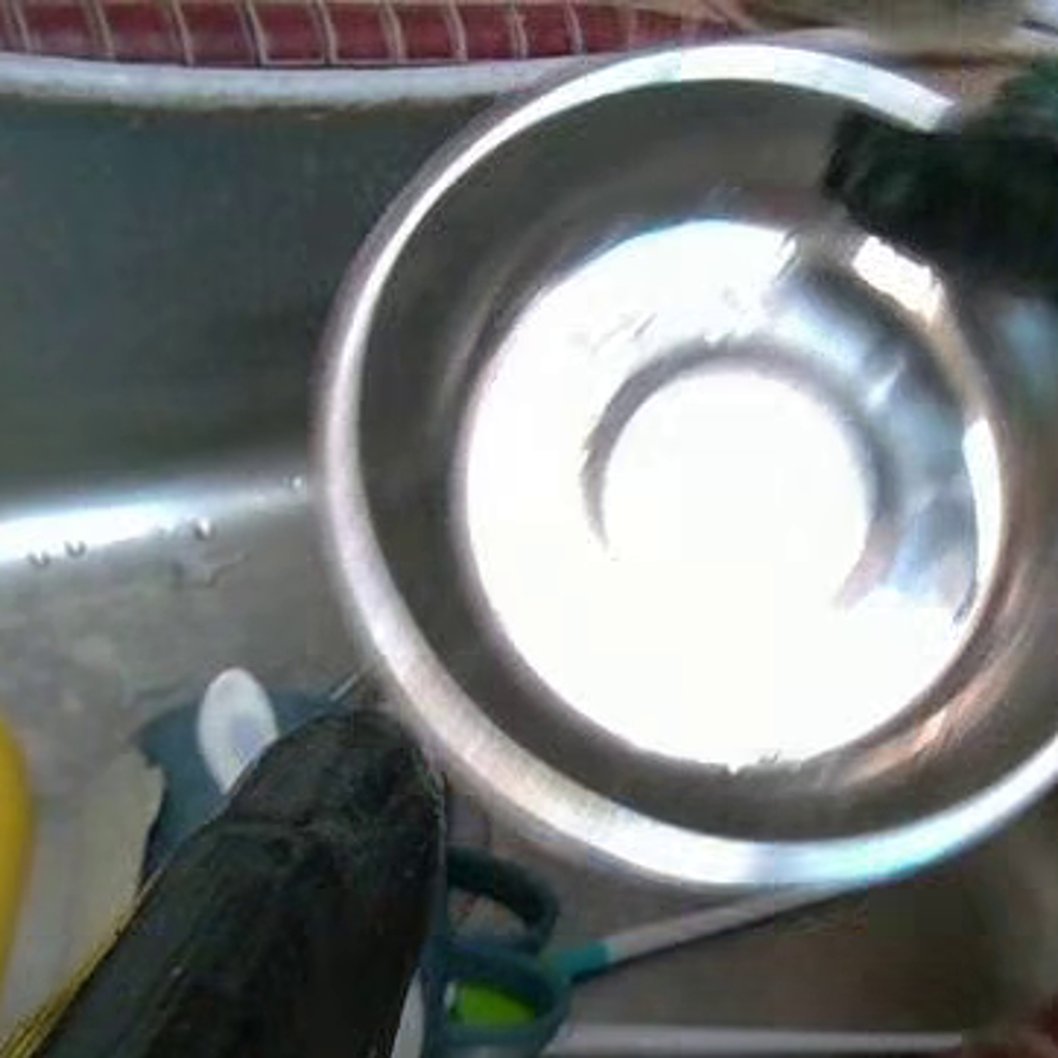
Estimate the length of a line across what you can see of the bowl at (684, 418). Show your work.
Actual span ≈ 13.4 cm
Opposite edges: (468, 132), (995, 829)
Span in pixels = √((995 - 468)² + (829 - 132)²) = 874 px
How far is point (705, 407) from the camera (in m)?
0.21
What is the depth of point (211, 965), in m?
0.07
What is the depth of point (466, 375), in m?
0.20
